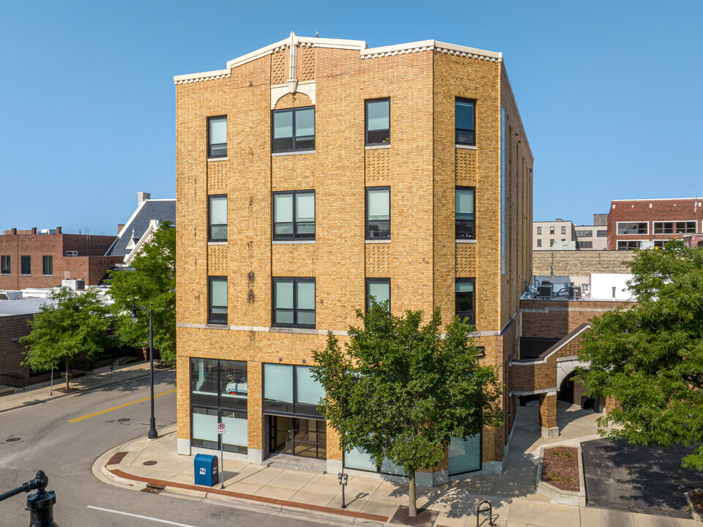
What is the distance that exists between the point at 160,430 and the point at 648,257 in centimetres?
2407

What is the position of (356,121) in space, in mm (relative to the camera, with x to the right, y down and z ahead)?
(218, -5712, 20532)

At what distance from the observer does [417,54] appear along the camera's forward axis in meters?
19.7

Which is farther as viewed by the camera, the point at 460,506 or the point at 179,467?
the point at 179,467

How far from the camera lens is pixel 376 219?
67.6 feet

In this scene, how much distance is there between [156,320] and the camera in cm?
3071

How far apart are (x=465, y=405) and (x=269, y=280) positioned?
31.9ft

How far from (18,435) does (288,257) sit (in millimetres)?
17243

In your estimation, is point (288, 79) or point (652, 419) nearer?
point (652, 419)

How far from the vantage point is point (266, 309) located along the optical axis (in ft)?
71.8

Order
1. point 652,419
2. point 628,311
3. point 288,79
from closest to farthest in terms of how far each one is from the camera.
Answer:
point 652,419 < point 628,311 < point 288,79

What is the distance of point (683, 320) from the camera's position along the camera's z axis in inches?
652

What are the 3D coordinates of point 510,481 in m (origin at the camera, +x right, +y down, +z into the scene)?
(6.30, 8.61, 20.29)

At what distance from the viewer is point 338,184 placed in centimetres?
2081

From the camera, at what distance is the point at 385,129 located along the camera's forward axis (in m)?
20.5

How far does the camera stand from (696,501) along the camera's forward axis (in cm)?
1798

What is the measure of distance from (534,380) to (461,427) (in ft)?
33.6

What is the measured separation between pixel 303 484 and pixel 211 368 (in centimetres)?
656

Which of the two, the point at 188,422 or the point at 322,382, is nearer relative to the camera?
the point at 322,382

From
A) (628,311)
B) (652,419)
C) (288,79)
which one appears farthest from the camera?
(288,79)

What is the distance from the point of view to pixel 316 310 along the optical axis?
833 inches

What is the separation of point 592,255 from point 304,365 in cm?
4835

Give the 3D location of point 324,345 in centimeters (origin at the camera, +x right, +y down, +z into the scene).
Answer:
(-110, 334, 2093)
